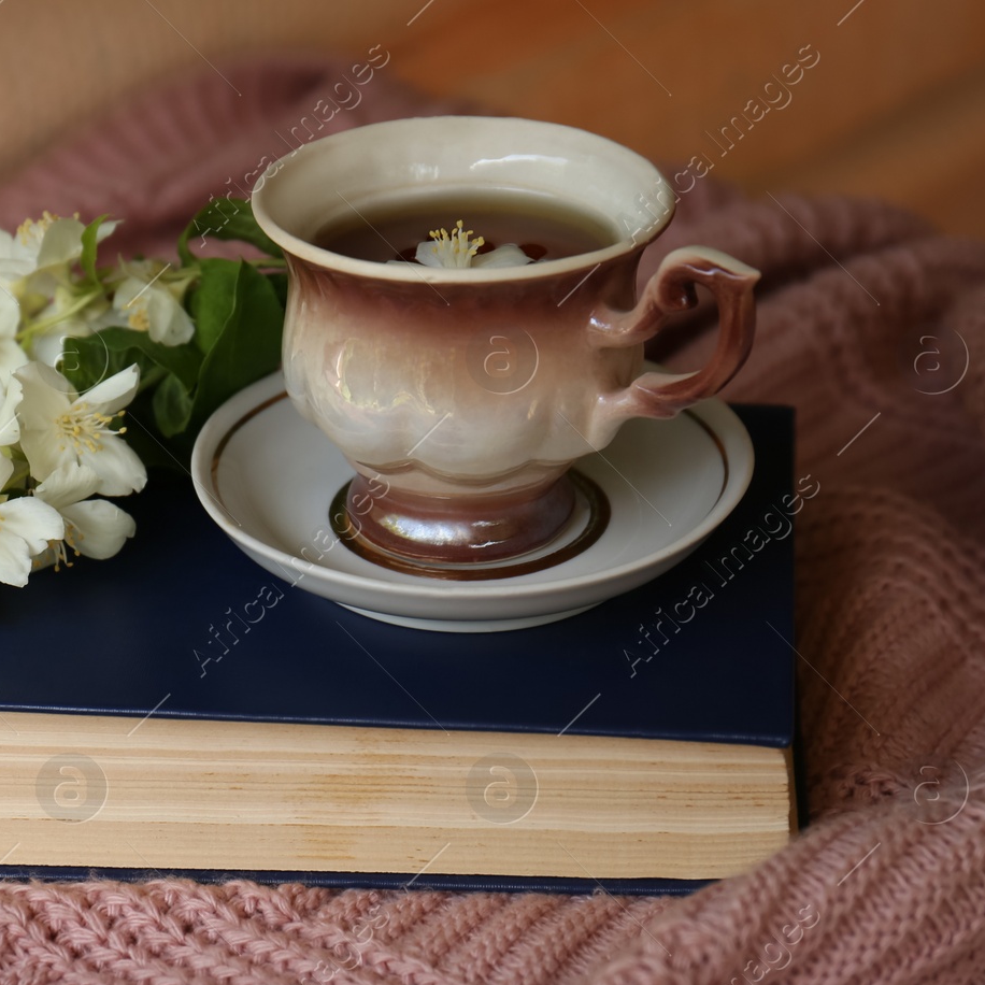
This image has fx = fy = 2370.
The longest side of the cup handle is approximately 2.0 inches.
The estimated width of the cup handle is 1.3 inches.
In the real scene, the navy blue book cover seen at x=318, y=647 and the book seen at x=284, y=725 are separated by 0.9 inches, point to point.
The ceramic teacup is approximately 4.1 inches in width.
